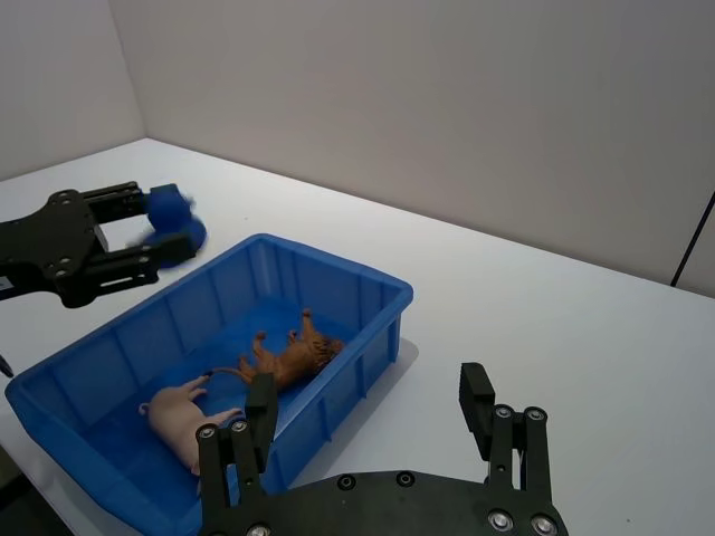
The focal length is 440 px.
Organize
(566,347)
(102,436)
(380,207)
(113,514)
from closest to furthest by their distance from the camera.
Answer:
(113,514), (102,436), (566,347), (380,207)

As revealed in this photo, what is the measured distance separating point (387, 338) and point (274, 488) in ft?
0.46

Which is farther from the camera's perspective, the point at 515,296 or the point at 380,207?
the point at 380,207

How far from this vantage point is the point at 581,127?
0.45 meters

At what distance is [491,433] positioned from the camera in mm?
143

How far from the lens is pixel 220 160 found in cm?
80.5

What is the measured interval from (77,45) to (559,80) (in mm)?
795

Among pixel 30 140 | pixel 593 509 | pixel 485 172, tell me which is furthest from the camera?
pixel 30 140

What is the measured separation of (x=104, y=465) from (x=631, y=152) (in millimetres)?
506

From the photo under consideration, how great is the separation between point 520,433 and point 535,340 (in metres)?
0.28

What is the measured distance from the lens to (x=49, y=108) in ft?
2.52

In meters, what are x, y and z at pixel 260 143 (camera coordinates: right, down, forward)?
(-0.159, -0.211, 0.739)

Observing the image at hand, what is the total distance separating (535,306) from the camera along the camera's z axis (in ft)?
1.45

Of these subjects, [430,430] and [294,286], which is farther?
[294,286]

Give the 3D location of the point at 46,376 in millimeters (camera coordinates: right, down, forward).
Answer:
(-210, 74, 296)

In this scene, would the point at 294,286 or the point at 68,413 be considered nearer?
the point at 68,413

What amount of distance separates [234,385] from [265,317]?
0.09 m

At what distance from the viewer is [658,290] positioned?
0.46 meters

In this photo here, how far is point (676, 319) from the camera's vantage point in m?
0.42

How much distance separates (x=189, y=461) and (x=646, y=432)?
0.33 metres

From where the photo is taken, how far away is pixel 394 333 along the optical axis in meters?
0.36

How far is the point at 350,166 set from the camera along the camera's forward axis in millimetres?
651

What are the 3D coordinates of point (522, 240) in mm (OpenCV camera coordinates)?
(208, -35, 547)
